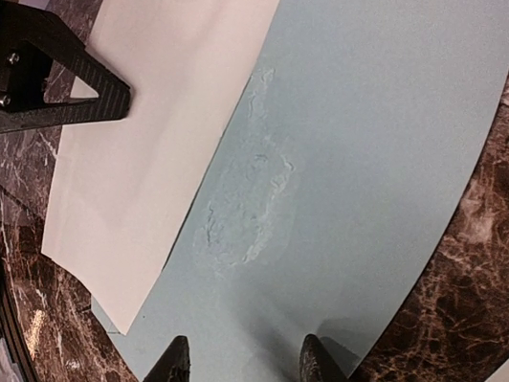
Is the claim 'the letter at pixel (167, 107) is nearer the camera than the envelope at pixel (387, 97)' false?
yes
Suppose the left side of the image were blacked out. Would the envelope at pixel (387, 97) be hidden?
no
To keep a tool well away from the letter at pixel (167, 107), on which side of the envelope at pixel (387, 97) should it wait, right or left in the image?
right
For a narrow frame that holds only half the photo, left or right, which half should go in so the letter at pixel (167, 107) is included?
left
Would the letter at pixel (167, 107) need a longer hook than the envelope at pixel (387, 97) to pull it in to the camera?
yes
